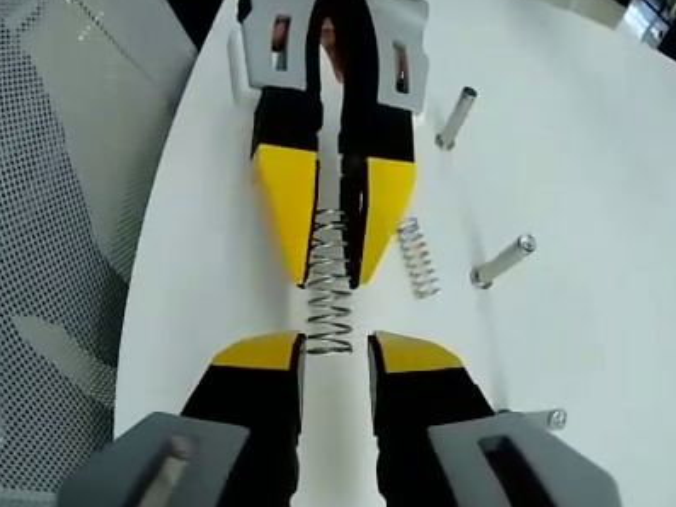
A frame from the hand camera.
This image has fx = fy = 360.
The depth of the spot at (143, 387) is 173 millimetres.
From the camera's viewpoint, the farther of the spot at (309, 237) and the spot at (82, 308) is the spot at (82, 308).
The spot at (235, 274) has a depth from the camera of 213 millimetres.
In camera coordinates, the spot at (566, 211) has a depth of 280 millimetres.
